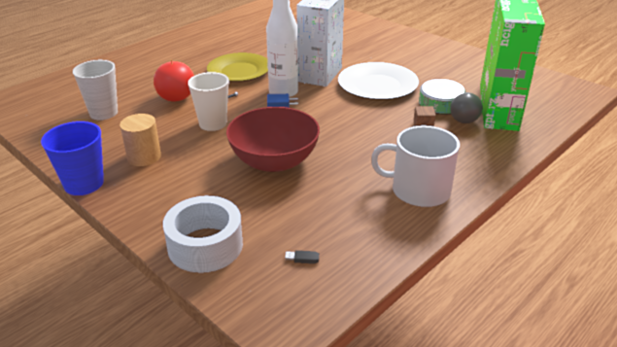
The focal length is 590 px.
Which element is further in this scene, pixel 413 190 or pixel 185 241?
pixel 413 190

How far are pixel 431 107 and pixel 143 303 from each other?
93.0cm

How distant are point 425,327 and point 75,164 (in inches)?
38.42

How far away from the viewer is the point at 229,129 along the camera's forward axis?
3.240ft

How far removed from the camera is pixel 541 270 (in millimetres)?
1667

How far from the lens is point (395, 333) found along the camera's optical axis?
4.869ft

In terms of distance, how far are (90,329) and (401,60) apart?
101.0 cm

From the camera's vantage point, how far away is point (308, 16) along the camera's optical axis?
3.803 feet

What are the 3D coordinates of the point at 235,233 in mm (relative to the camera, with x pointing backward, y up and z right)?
(-795, -81, -99)

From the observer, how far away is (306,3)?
116.1cm

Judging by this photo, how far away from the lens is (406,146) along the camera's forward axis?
0.94 metres

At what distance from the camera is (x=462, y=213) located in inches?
35.39

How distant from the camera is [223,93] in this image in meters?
1.05

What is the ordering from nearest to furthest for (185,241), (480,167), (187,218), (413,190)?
(185,241)
(187,218)
(413,190)
(480,167)

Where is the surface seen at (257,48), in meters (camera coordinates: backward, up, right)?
(-1.397, 0.298, -0.123)

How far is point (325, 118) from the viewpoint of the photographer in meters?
1.13

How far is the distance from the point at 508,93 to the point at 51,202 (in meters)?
1.48

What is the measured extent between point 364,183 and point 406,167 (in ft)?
0.31

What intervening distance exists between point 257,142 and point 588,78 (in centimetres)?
205.8

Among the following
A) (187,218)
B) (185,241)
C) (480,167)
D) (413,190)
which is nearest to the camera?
(185,241)

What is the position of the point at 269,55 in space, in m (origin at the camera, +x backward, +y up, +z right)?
(-1.156, 0.231, -0.077)
